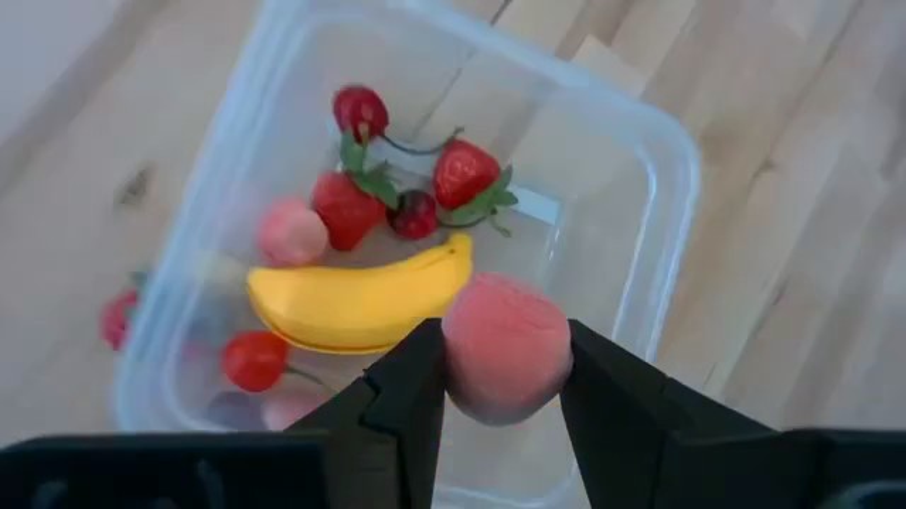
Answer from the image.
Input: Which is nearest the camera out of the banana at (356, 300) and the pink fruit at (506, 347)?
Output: the pink fruit
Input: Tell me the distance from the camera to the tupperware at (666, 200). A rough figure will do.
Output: 24 cm
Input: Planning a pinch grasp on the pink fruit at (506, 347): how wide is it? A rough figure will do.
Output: 3 cm
